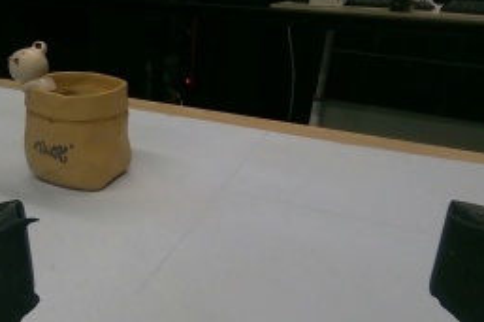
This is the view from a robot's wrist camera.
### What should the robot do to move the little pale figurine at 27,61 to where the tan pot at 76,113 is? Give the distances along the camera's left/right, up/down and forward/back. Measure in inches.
right 1.4in; down 1.5in; forward 0.0in

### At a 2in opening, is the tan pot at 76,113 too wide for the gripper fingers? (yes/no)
yes

